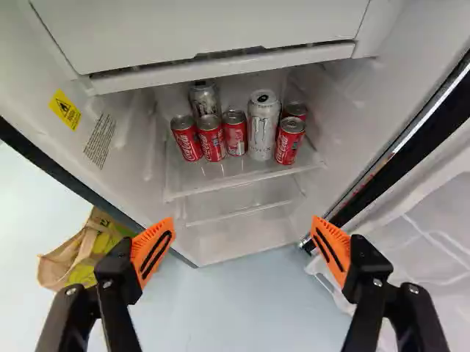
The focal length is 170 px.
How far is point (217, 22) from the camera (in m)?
0.174
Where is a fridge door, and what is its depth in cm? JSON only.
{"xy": [433, 242], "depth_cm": 22.6}
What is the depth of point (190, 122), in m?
0.383
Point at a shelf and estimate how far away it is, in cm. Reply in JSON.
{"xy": [246, 178], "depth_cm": 41.4}
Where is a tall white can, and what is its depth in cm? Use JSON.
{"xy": [262, 126], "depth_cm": 35.8}
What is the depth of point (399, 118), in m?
0.244
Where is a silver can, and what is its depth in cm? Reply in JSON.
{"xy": [205, 99], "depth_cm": 37.5}
